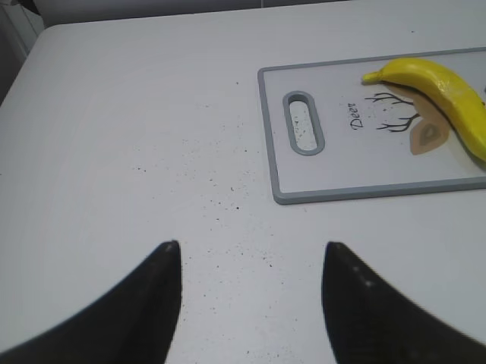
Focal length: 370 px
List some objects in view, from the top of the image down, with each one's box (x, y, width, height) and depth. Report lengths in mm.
- white cutting board: [258, 49, 228, 155], 421 mm
- yellow banana: [362, 58, 124, 103], 416 mm

